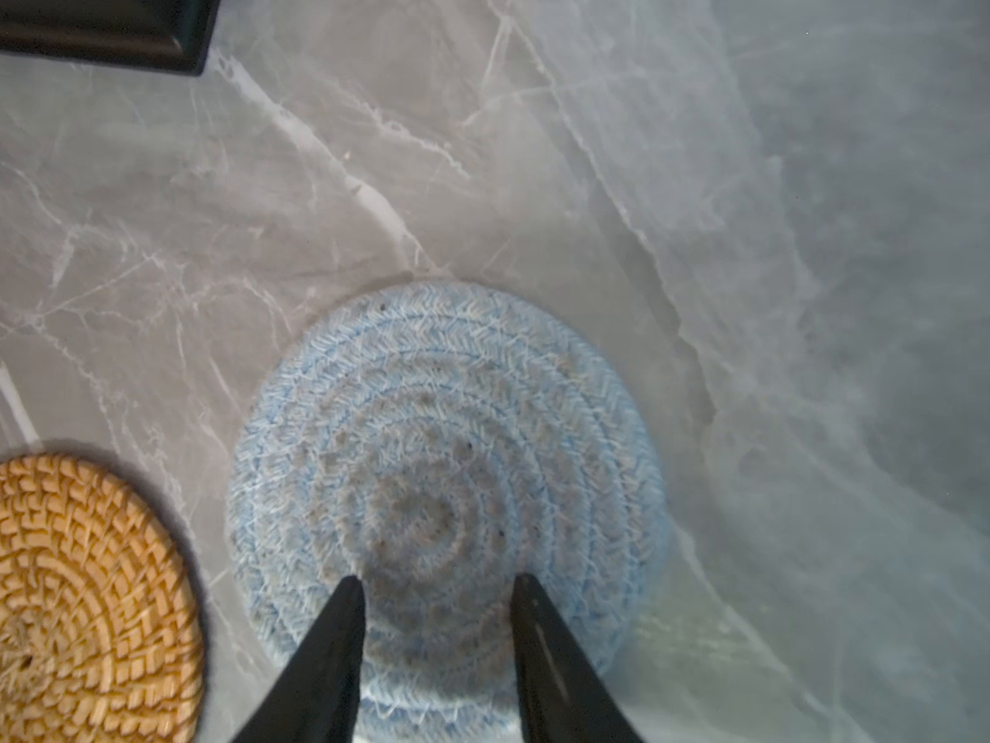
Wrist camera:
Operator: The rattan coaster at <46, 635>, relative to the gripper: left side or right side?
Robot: left
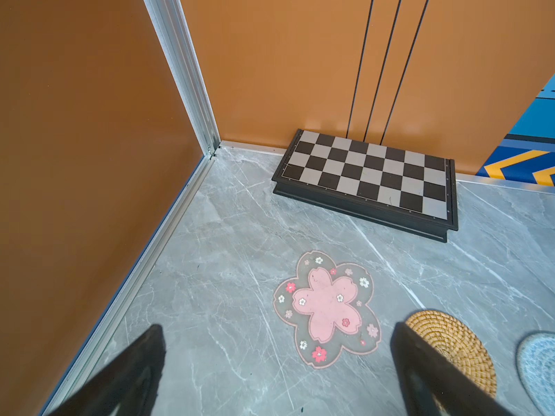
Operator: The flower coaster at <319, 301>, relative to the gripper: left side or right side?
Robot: right
